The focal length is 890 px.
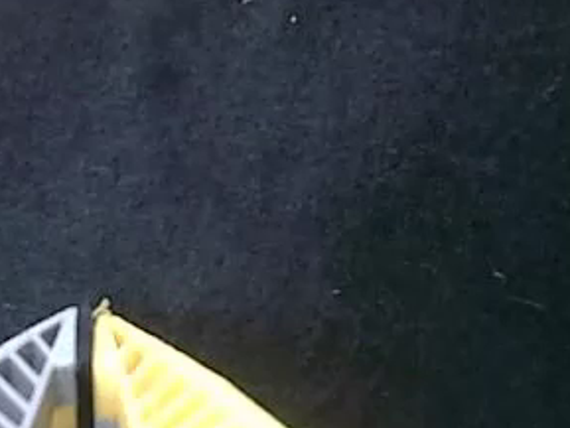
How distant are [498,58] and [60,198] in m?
0.07

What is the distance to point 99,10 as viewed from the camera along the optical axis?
0.485ft

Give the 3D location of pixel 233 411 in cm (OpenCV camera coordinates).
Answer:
(-0.6, 2.3, 10.7)

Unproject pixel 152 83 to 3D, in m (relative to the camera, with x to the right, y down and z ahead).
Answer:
(-0.022, -0.022, 0.148)

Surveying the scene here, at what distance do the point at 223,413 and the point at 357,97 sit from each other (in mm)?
63

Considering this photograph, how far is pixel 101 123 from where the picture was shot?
0.15 m

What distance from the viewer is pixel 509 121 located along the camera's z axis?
0.494 ft

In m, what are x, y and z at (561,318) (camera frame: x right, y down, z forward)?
(0.043, 0.016, 0.152)

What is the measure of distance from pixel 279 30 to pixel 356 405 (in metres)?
0.06

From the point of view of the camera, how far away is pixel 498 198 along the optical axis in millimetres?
149

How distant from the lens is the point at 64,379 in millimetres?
119

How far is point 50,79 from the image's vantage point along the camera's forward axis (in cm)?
14.8

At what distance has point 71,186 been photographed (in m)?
0.15

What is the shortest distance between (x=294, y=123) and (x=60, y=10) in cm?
4.4

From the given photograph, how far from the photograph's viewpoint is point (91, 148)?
0.15m

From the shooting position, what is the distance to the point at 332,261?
14.9 cm
